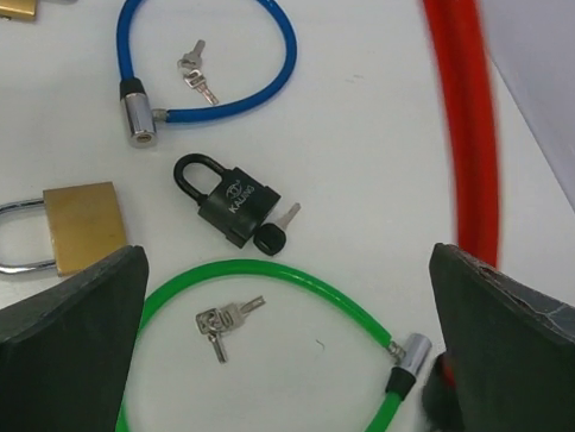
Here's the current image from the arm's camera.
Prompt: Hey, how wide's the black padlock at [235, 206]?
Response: about 5.2 cm

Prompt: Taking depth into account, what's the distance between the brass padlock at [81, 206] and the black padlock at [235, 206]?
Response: about 11.7 cm

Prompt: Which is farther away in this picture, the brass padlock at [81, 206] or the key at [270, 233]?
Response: the key

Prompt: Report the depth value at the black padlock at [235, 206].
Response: about 41.8 cm

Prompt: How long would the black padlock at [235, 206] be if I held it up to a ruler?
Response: about 9.0 cm

